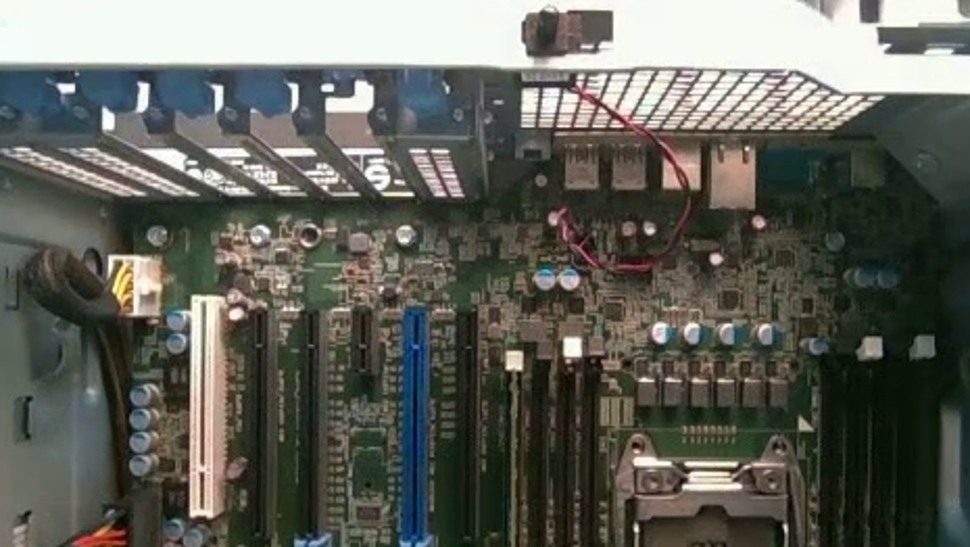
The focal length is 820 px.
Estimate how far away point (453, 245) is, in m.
0.331
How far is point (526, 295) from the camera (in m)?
0.330
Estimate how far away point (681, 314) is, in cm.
32.9
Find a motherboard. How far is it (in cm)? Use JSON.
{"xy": [432, 433], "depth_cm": 33.1}
